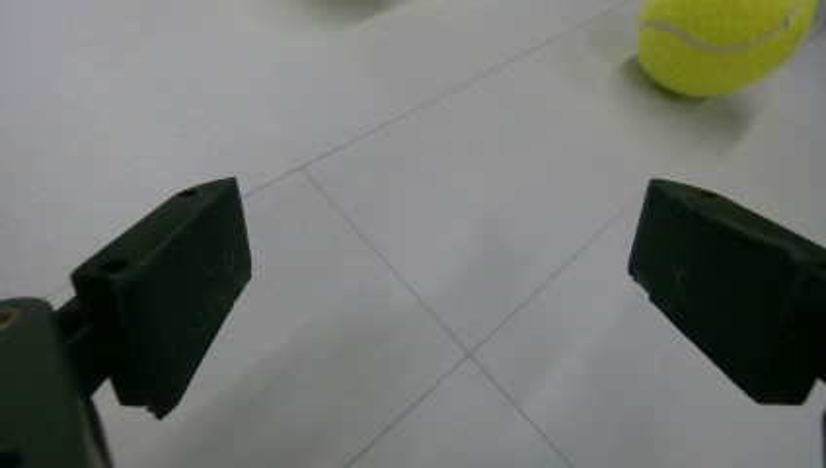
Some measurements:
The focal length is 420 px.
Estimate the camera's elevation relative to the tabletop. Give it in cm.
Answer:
Around 12.6 centimeters
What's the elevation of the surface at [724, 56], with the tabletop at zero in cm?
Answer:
Around 3.4 centimeters
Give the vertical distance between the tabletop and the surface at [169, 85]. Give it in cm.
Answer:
Around 0.0 centimeters
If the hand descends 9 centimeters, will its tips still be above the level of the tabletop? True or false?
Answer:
False
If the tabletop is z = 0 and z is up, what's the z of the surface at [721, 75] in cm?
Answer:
Around 2.5 centimeters
